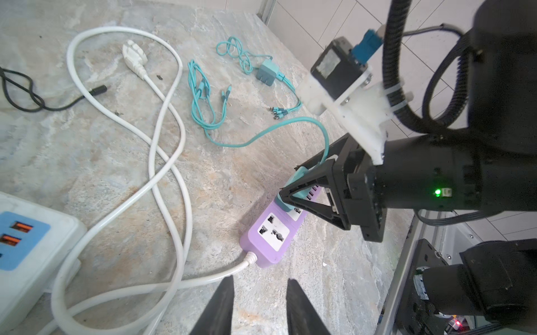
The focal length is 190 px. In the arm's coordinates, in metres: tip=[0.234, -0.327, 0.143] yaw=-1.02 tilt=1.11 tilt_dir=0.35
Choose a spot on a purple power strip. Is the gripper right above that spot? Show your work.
Purple power strip: at (267, 239)
Going straight down, the gripper lands at: (208, 303)
Error right in the image ~ 0.056 m
Error up in the image ~ 0.061 m
Image right, in the arm's axes = (cos(yaw), sin(yaw)) = (cos(-1.02), sin(-1.02)) = (0.523, -0.852)
Image up, in the arm's axes = (-sin(yaw), cos(yaw)) = (0.852, 0.523)
Move = error right * image right + error up * image up = 0.056 * (0.523, -0.852) + 0.061 * (0.852, 0.523) = (0.081, -0.016) m
New position = tip + move = (0.234, -0.327) + (0.081, -0.016) = (0.315, -0.343) m
Distance to move = sqrt(0.081**2 + (-0.016)**2) = 0.083 m
Lined up (within 0.02 m)? 0.083 >= 0.02, so no
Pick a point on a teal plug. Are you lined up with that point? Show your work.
Teal plug: at (301, 194)
Going straight down, the gripper lands at: (208, 303)
Error right in the image ~ 0.079 m
Error up in the image ~ 0.097 m
Image right, in the arm's axes = (cos(yaw), sin(yaw)) = (cos(-1.02), sin(-1.02)) = (0.523, -0.852)
Image up, in the arm's axes = (-sin(yaw), cos(yaw)) = (0.852, 0.523)
Move = error right * image right + error up * image up = 0.079 * (0.523, -0.852) + 0.097 * (0.852, 0.523) = (0.124, -0.017) m
New position = tip + move = (0.234, -0.327) + (0.124, -0.017) = (0.358, -0.344) m
Distance to move = sqrt(0.124**2 + (-0.017)**2) = 0.125 m
Lined up (within 0.02 m)? 0.125 >= 0.02, so no
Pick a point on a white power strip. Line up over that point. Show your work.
White power strip: at (40, 233)
Going straight down, the gripper lands at: (208, 303)
Error right in the image ~ -0.145 m
Error up in the image ~ 0.041 m
Image right, in the arm's axes = (cos(yaw), sin(yaw)) = (cos(-1.02), sin(-1.02)) = (0.523, -0.852)
Image up, in the arm's axes = (-sin(yaw), cos(yaw)) = (0.852, 0.523)
Move = error right * image right + error up * image up = -0.145 * (0.523, -0.852) + 0.041 * (0.852, 0.523) = (-0.041, 0.145) m
New position = tip + move = (0.234, -0.327) + (-0.041, 0.145) = (0.193, -0.182) m
Distance to move = sqrt((-0.041)**2 + 0.145**2) = 0.151 m
Lined up to begin with (within 0.02 m)? 0.151 >= 0.02, so no
